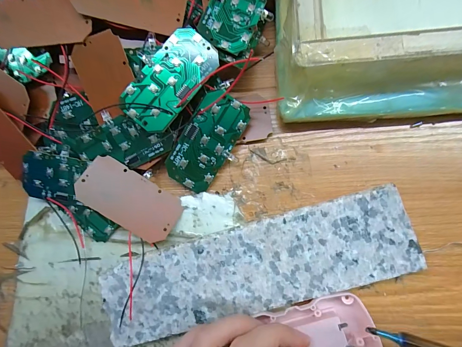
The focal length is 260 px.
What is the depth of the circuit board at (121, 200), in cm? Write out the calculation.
Edge pixels: (83, 172), (173, 227)
Real span ≈ 7.8 cm
Span in the image = √((173 − 83)² + (227 − 172)²) = 105 px
Distance = focal length × real span ÷ span in the image = 260 × 7.8 ÷ 105 = 19.3 cm
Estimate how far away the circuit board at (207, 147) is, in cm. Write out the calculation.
Edge pixels: (233, 97), (179, 183)
Real span ≈ 7.6 cm
Span in the image = √((233 − 179)² + (183 − 97)²) = 102 px
Distance = focal length × real span ÷ span in the image = 260 × 7.6 ÷ 102 = 19.4 cm
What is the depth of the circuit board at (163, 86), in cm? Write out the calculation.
Edge pixels: (203, 37), (134, 121)
Real span ≈ 7.6 cm
Span in the image = √((203 − 134)² + (121 − 37)²) = 109 px
Distance = focal length × real span ÷ span in the image = 260 × 7.6 ÷ 109 = 18.1 cm
